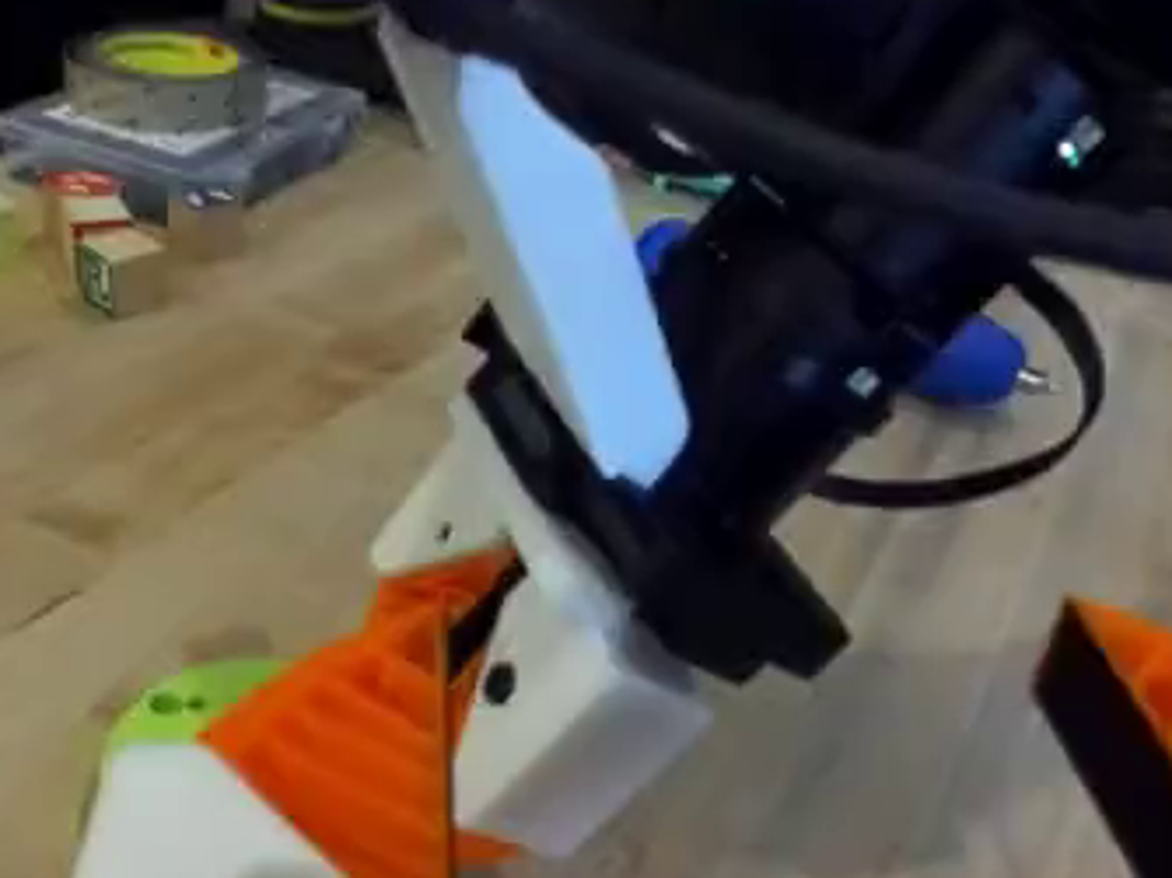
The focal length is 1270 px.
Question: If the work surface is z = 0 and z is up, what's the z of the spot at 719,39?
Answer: Its height is 224 millimetres.

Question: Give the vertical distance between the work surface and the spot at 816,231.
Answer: Its height is 193 millimetres.

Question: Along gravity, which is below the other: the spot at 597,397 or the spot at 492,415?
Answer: It's the spot at 492,415.

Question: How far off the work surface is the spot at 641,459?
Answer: Its height is 155 millimetres.

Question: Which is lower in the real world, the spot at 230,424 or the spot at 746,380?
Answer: The spot at 230,424 is lower.

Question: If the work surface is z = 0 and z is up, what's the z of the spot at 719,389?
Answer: It's 163 millimetres up.

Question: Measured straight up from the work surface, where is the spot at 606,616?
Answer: It's 124 millimetres up.

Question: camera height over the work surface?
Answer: It's 281 millimetres up.

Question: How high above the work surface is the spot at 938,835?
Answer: It's 0 millimetres up.

